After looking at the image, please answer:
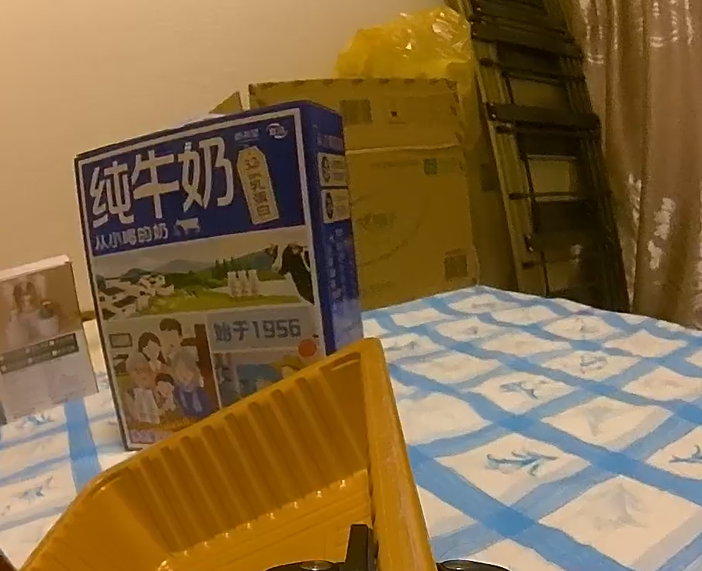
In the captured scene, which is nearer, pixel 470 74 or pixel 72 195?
pixel 72 195

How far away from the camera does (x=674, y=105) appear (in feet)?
4.713

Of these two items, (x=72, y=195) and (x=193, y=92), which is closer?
(x=72, y=195)

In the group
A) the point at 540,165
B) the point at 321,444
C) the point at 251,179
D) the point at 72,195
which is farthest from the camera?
the point at 540,165

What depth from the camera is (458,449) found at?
44.0 centimetres

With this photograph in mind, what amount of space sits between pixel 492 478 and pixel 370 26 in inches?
49.07

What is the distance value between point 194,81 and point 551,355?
1.061m

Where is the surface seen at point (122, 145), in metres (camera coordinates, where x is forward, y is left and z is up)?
(0.461, 0.193, 0.125)

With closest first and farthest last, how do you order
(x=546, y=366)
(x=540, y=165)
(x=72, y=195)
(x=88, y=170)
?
(x=88, y=170)
(x=546, y=366)
(x=72, y=195)
(x=540, y=165)

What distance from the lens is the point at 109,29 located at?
1194mm

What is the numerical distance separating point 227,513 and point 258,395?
2.71 inches

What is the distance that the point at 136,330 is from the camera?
19.13 inches

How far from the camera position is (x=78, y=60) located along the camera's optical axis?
1.170m

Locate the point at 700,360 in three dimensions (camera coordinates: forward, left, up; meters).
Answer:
(0.573, -0.395, -0.070)

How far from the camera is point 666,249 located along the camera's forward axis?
1.564m

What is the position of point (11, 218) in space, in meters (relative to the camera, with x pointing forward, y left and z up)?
(1.134, 0.750, 0.181)

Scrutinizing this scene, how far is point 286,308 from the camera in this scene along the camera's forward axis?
44.5 centimetres

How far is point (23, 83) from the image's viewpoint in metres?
1.115

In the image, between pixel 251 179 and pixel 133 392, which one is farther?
pixel 133 392

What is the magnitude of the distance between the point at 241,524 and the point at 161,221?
26.4 cm

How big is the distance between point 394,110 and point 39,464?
0.760 meters

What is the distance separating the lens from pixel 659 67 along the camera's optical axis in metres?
1.441

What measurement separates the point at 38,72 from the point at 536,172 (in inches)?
52.29
